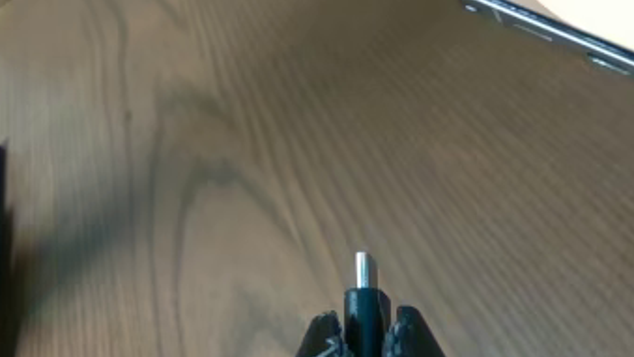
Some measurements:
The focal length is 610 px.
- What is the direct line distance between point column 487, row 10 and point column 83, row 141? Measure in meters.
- The direct distance between point column 487, row 10 and point column 83, row 141 works out to 0.406 m.
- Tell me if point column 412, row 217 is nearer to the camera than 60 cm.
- yes
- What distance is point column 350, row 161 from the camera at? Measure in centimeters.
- The distance from the camera to point column 350, row 161 is 29.3 cm.
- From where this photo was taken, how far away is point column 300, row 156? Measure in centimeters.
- Measured from the camera, point column 300, row 156 is 31.6 cm away.
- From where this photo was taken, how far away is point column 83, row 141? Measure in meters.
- The camera sees point column 83, row 141 at a depth of 0.467 m.
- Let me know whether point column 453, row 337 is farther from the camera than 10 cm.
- yes
